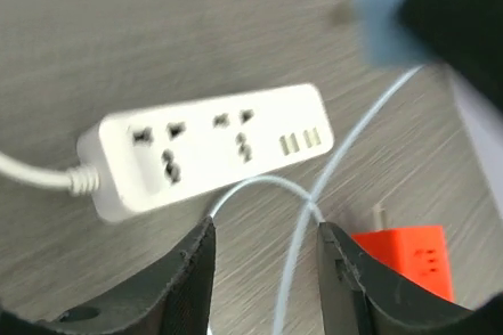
Within 40 millimetres, is the end effector aimed at the white adapter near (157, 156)? True or false?
false
So how far away from us is the white adapter in this picture?
224 millimetres
